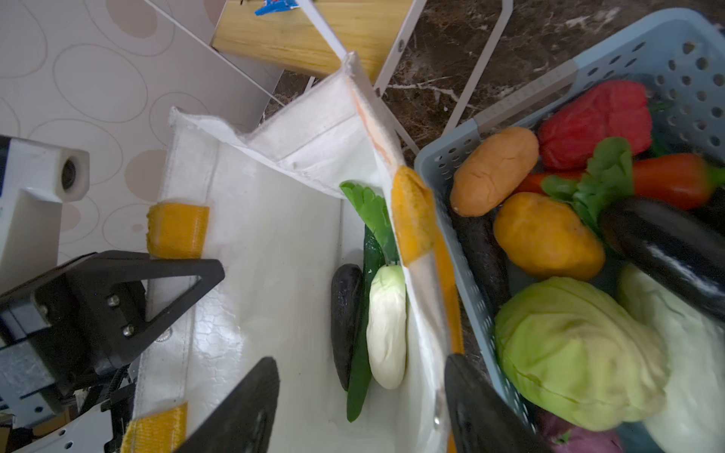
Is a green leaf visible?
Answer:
Yep
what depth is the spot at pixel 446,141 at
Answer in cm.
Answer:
24.1 cm
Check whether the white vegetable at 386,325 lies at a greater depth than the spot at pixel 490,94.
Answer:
Nope
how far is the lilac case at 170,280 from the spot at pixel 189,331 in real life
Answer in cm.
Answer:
Can't see any lilac case
